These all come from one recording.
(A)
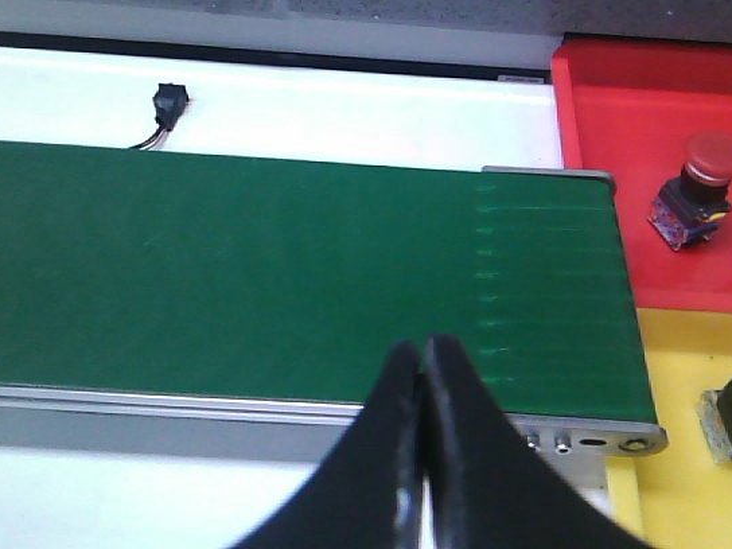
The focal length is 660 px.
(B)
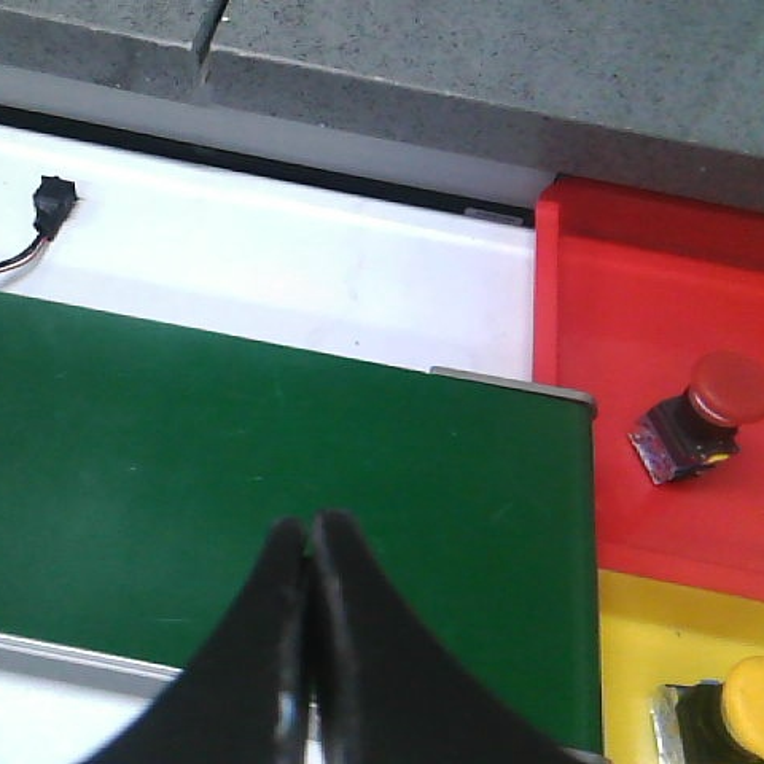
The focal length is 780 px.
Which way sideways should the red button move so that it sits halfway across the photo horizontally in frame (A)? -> Left
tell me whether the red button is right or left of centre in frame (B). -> Right
